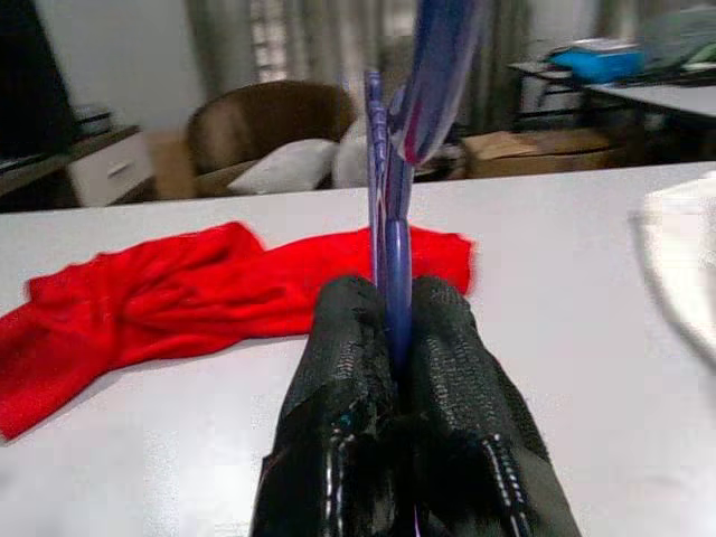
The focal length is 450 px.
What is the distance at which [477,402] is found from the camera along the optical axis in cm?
6.1

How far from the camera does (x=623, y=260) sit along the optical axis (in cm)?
43.4

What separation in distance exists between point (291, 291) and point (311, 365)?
32.8 centimetres

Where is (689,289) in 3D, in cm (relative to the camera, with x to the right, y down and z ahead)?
(26.4, 1.9, 36.0)

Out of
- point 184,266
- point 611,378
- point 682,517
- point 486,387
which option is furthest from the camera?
point 184,266

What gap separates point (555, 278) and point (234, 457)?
30.9cm

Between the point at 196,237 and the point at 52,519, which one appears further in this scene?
the point at 196,237

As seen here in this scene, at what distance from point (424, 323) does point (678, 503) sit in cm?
23.2

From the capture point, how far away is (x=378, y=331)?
7.5 cm

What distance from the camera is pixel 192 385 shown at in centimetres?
32.6

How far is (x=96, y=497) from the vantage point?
0.826ft

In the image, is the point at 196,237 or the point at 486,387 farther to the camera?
the point at 196,237

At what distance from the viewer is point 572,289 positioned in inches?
15.65

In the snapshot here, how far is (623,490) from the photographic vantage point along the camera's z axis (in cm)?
23.1

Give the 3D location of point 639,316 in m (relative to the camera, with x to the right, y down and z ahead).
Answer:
(0.222, 0.040, 0.357)

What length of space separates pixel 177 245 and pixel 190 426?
0.20 m

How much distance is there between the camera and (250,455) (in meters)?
0.27

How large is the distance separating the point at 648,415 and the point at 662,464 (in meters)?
0.04

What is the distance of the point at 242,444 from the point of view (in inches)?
10.86

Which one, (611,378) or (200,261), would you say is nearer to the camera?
(611,378)

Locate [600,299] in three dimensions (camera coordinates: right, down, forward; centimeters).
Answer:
(20.4, 2.9, 38.1)

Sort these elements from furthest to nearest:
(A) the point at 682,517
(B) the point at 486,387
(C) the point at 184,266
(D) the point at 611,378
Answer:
(C) the point at 184,266 > (D) the point at 611,378 > (A) the point at 682,517 > (B) the point at 486,387

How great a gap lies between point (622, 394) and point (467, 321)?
267 millimetres
